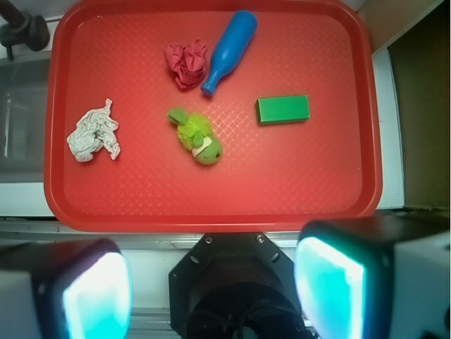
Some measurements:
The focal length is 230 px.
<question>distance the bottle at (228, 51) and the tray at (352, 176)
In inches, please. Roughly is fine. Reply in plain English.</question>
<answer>Measured in 3D, the distance from the bottle at (228, 51) to the tray at (352, 176) is 9 in.</answer>
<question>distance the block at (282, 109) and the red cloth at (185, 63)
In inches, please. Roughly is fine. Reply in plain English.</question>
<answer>Measured in 3D, the distance from the block at (282, 109) to the red cloth at (185, 63) is 5 in.</answer>
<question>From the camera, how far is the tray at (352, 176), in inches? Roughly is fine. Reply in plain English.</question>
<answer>The depth of the tray at (352, 176) is 11 in.</answer>
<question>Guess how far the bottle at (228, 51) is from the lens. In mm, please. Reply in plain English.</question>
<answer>The depth of the bottle at (228, 51) is 268 mm.</answer>
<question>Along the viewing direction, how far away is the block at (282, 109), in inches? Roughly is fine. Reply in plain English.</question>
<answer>The camera sees the block at (282, 109) at a depth of 11 in.</answer>
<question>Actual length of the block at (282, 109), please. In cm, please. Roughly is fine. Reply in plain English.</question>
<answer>The object referred to as the block at (282, 109) is roughly 6 cm long.</answer>
